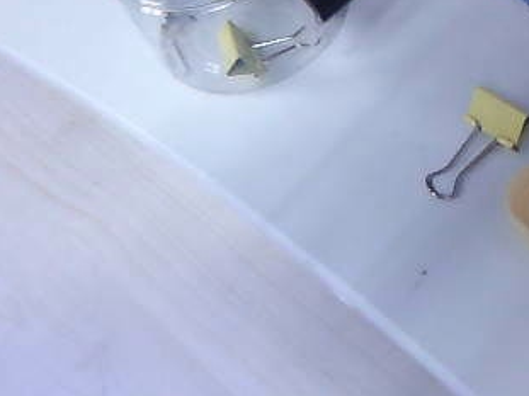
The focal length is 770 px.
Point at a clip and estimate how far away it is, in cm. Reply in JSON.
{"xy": [492, 116], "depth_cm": 31.0}
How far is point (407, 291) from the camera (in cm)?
28.9
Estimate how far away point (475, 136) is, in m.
0.316
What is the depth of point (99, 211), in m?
0.420
